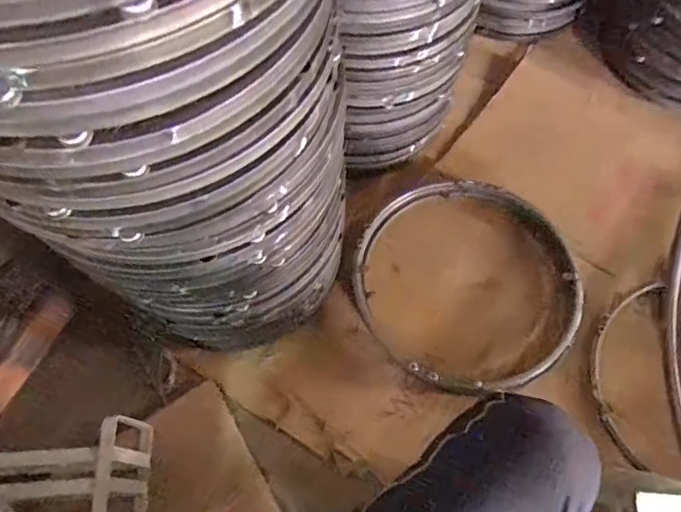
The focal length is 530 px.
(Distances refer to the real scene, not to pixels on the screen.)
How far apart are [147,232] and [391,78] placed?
54.1 cm

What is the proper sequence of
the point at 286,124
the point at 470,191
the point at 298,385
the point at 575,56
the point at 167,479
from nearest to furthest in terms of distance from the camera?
the point at 286,124 < the point at 167,479 < the point at 298,385 < the point at 470,191 < the point at 575,56

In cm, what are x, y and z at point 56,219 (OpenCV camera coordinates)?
(-22.9, -3.0, 42.6)

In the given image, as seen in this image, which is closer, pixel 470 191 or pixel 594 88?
pixel 470 191

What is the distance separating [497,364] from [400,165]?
42.8cm

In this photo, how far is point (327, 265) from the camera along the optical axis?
81.9 cm

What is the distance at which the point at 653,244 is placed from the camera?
106.0 cm

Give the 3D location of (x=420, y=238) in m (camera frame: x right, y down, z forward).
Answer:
(0.150, -0.032, 0.993)

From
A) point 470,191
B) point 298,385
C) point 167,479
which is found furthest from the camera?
point 470,191

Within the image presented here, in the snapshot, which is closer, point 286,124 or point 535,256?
point 286,124

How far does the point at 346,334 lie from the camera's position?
0.929 meters

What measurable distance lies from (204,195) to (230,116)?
80mm

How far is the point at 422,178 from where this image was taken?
3.711ft

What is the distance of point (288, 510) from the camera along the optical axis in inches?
32.03

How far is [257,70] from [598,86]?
3.670 feet

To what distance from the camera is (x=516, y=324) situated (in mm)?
923

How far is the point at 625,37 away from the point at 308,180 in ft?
3.239

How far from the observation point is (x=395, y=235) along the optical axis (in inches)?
39.03

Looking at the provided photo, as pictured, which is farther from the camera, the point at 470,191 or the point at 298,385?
the point at 470,191

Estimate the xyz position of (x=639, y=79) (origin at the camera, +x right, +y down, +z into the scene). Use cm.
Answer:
(67.3, -39.8, 118.6)

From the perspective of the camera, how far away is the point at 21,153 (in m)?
0.353

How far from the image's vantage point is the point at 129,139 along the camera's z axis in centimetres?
36.3

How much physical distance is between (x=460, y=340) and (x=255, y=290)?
1.333 ft
